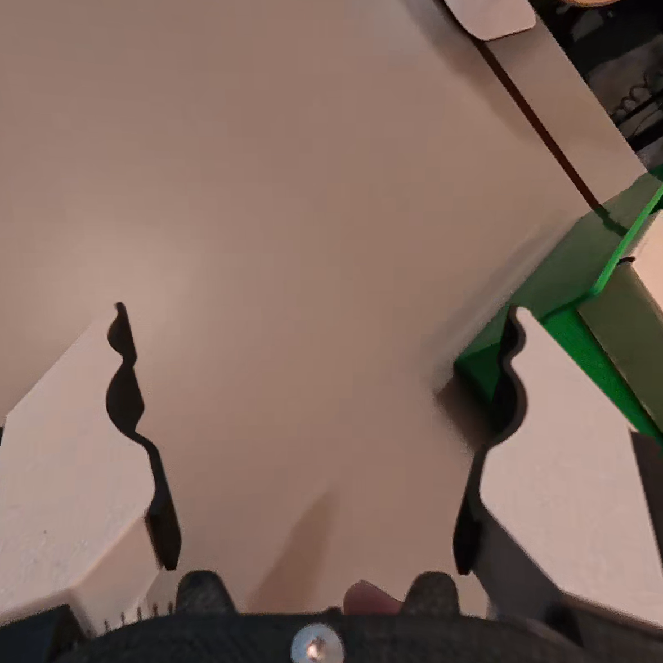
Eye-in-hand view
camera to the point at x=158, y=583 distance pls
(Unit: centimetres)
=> About 17.2 cm
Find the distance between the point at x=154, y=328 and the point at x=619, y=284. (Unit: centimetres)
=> About 33.1 cm
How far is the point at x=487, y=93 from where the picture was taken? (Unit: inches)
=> About 16.9 in
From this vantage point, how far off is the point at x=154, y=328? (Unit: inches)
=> About 8.0 in
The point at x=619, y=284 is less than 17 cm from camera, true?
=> No
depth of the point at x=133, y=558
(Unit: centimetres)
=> About 6.6 cm
